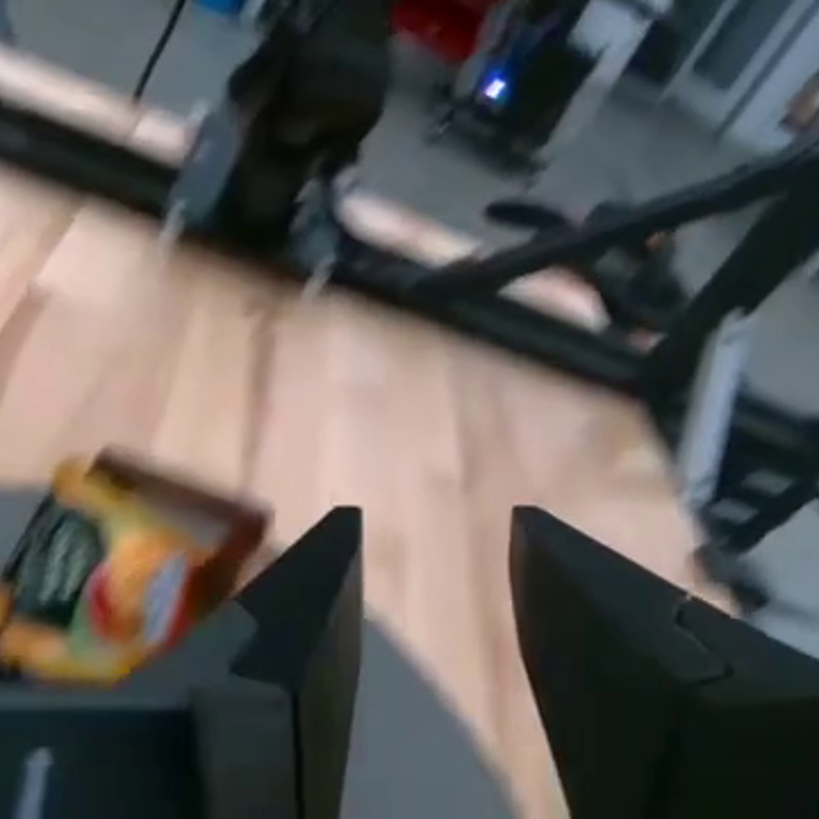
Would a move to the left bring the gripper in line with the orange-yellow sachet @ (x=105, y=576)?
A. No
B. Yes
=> B.
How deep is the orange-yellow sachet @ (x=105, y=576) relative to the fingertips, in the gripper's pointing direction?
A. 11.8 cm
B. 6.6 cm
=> A.
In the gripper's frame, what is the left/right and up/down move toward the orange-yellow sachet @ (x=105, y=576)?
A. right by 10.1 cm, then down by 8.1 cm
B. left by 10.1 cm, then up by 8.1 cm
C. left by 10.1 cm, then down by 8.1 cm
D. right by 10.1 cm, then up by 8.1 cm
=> C.
